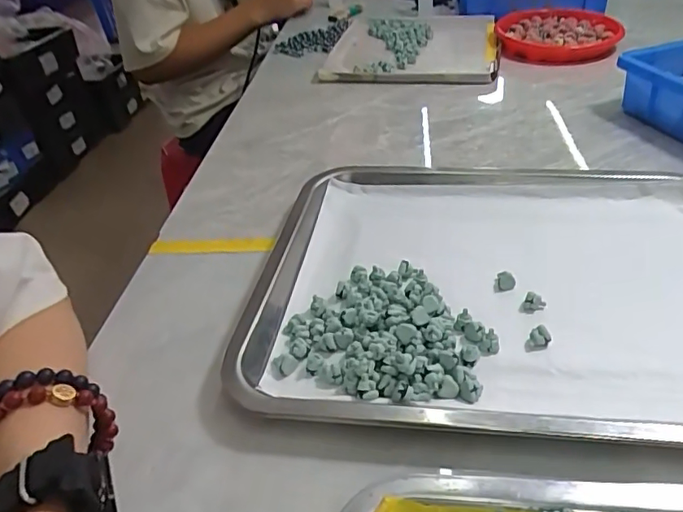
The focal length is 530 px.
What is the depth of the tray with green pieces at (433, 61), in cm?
82.2
